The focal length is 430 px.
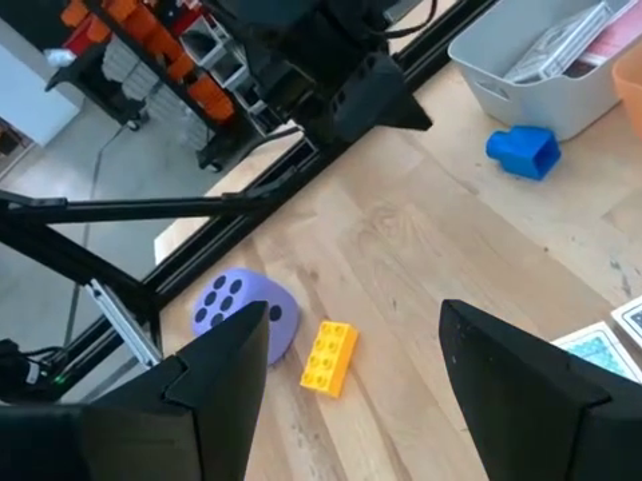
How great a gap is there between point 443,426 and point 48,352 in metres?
0.655

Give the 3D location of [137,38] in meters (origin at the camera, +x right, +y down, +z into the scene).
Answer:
(-0.943, -1.037, 2.188)

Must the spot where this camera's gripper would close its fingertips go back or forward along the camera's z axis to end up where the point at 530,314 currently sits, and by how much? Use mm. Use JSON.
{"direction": "forward", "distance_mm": 220}

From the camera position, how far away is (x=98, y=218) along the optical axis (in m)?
0.522

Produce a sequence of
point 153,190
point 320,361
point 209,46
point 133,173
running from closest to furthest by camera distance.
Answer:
point 320,361 → point 209,46 → point 153,190 → point 133,173

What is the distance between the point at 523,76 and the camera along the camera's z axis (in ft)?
1.398

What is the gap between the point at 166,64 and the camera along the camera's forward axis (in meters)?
2.327

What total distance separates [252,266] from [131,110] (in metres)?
3.598

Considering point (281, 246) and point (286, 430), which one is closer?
point (286, 430)

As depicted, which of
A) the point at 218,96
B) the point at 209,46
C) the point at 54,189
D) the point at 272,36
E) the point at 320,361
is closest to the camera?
the point at 272,36

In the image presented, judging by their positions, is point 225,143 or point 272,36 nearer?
point 272,36

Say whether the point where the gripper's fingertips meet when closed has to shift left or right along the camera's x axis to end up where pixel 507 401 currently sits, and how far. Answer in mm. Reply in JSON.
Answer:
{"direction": "right", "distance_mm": 25}

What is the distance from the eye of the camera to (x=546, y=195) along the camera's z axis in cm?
37.7

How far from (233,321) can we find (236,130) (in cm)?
263.5

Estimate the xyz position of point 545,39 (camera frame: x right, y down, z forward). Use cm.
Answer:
(23.2, -20.9, 45.2)

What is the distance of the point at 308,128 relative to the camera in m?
0.573

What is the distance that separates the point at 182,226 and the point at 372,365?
1.522 ft

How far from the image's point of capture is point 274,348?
432 millimetres

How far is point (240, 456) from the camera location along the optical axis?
0.263 feet

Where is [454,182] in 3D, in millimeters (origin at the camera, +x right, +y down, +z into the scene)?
(136, -59, 447)

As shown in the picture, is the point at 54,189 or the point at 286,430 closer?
the point at 286,430

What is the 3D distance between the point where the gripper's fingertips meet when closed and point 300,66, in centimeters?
26.2

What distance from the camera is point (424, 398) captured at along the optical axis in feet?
1.111

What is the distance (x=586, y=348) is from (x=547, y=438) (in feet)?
0.842

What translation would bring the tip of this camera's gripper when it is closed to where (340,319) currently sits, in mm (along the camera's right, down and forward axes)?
(11, 60, 322)

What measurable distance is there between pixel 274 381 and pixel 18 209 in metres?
0.350

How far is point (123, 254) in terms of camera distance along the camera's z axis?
272.9 centimetres
